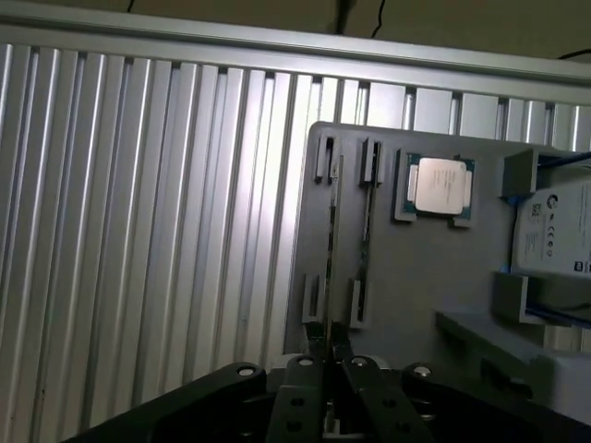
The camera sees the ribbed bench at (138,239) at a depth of 301mm.
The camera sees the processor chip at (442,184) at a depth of 281mm.
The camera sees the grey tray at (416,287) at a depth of 291mm.
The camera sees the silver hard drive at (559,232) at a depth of 239mm.
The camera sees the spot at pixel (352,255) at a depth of 292mm.
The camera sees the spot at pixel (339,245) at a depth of 293mm.
